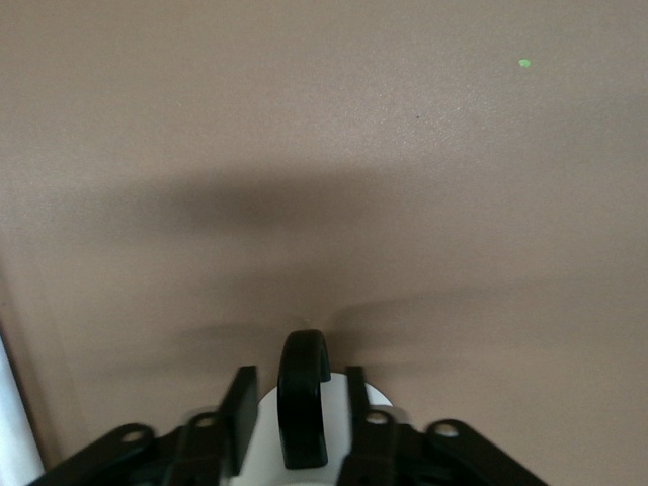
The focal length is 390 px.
By my estimate, the white mug at (304,447) is 153 millimetres from the camera.
The photo places pixel (114,62) at a depth of 186 millimetres.
Of pixel (549,427) and pixel (315,66), the lower depth value goes to pixel (315,66).
The segment joining pixel (315,66) and the white mug at (304,447) has a length of 166 millimetres.
Pixel (460,355) appears at a camera distance of 209 millimetres.
From the lens, pixel (29,191) is about 200 millimetres away.
The estimated depth of pixel (328,177) from the camera is 193 millimetres.
Pixel (450,278) is at a depth of 201 millimetres.
